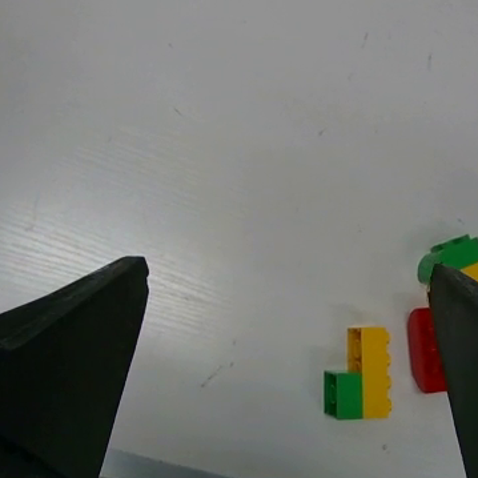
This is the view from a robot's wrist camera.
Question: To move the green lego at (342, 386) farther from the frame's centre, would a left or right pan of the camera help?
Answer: left

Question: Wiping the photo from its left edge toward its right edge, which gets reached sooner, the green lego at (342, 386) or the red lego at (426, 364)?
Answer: the green lego

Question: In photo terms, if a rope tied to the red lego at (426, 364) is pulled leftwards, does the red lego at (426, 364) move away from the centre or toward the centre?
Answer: toward the centre

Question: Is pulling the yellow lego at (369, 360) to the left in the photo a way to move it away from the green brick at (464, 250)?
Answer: yes

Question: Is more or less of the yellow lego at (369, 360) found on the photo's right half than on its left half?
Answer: more

